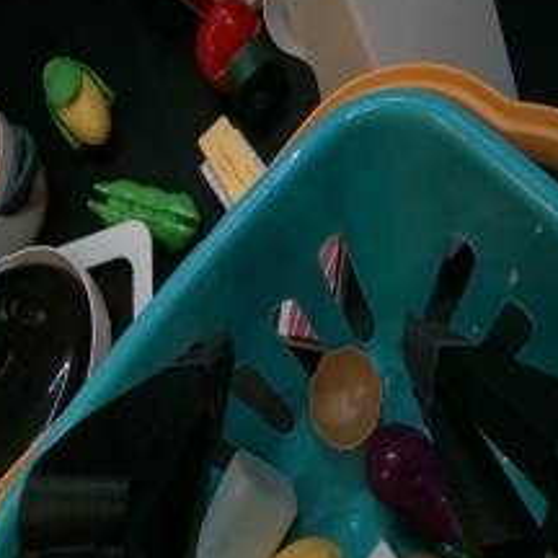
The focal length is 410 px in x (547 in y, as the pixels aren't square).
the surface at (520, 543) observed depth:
97 mm
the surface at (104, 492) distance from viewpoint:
72 mm
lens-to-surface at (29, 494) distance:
72 mm
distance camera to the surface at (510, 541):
97 mm
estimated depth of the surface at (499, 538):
97 mm
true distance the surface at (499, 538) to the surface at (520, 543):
5 mm
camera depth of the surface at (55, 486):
72 mm
